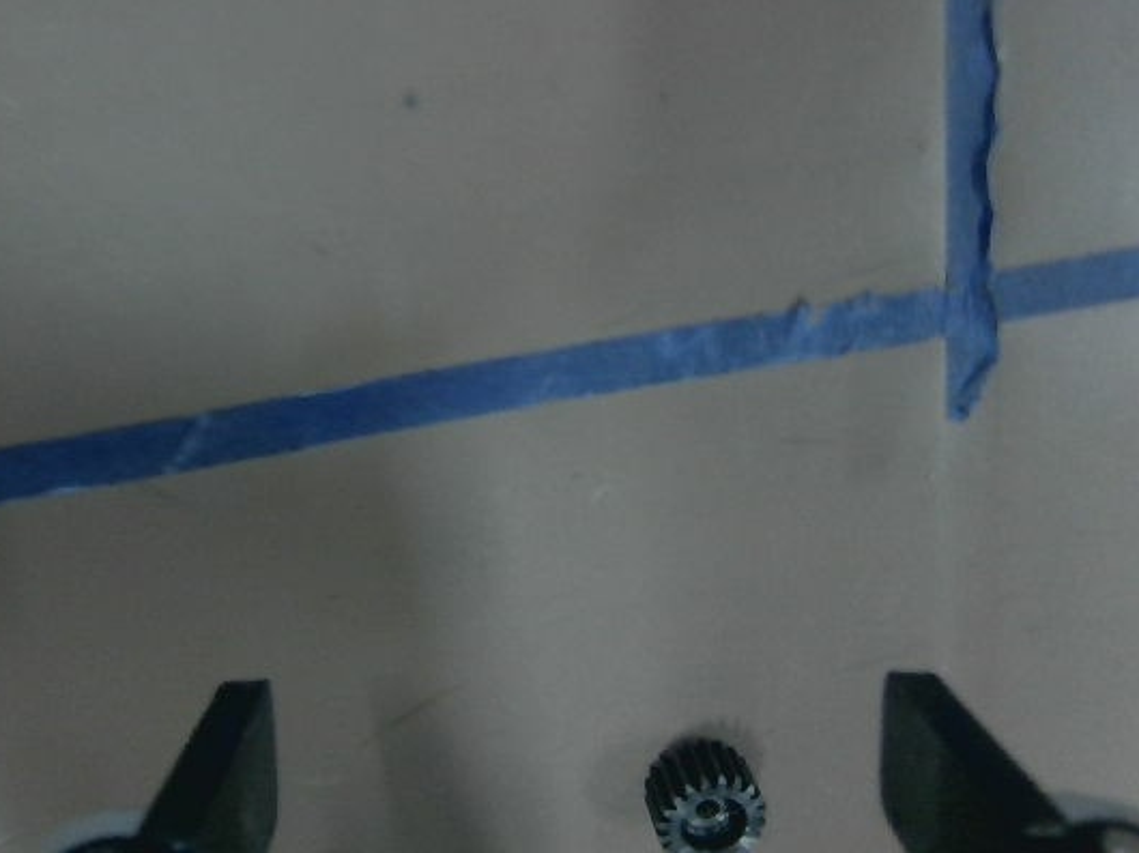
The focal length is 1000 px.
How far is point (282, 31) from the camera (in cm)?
15.3
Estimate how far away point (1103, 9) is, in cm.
16.6
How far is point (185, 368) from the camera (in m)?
0.17
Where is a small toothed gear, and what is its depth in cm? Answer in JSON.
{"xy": [705, 800], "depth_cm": 19.7}
